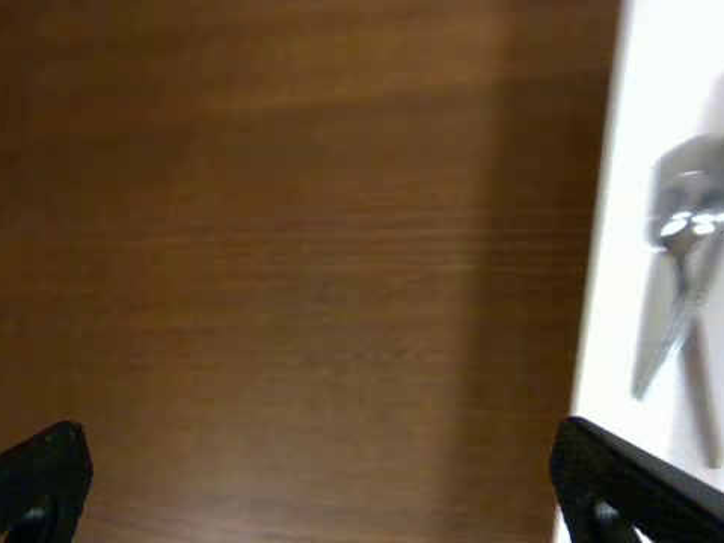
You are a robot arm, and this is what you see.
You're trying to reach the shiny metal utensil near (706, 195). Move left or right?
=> Right.
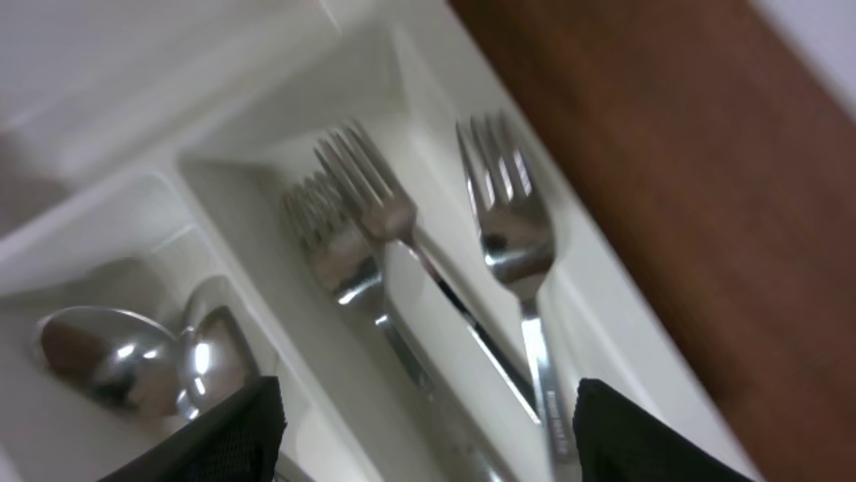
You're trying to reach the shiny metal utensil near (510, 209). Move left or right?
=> Right.
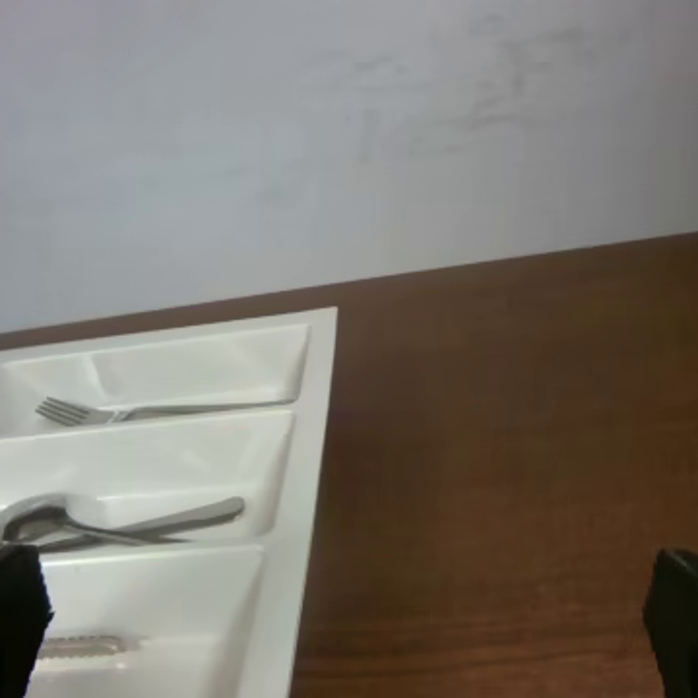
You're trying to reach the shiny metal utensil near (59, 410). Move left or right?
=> Left.
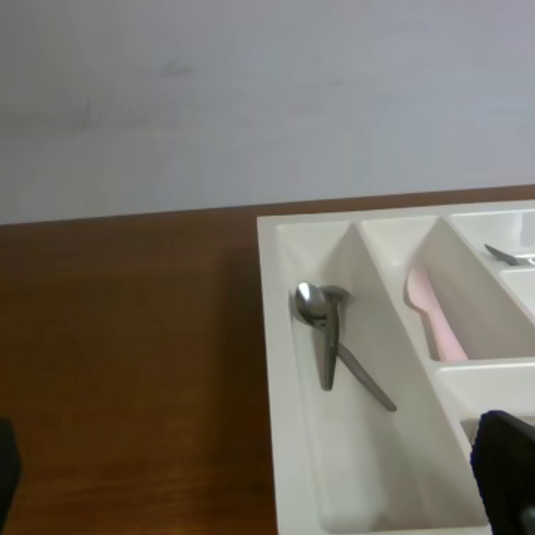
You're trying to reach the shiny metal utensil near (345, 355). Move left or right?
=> Right.
